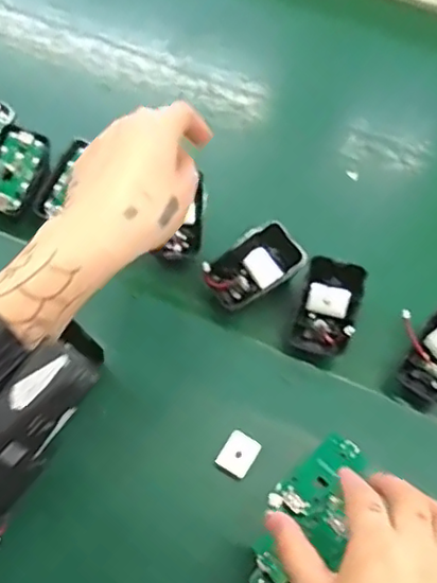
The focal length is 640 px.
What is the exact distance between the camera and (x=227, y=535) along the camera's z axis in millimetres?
496

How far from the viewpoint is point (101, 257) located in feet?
1.144

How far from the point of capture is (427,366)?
47.7 cm

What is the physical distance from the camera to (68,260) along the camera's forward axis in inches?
13.31

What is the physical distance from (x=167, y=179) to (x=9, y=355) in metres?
0.138

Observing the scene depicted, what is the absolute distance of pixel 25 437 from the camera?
296mm

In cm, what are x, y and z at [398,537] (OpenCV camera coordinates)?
(9.0, 12.6, 31.9)

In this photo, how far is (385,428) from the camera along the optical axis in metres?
0.477

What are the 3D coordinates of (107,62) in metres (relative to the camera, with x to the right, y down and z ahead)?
(-0.105, -0.205, 0.616)

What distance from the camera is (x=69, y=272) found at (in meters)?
0.337

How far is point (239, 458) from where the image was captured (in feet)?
1.404

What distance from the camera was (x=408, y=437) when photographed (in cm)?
46.7

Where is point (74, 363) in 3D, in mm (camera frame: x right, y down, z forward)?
(-70, 35, 301)
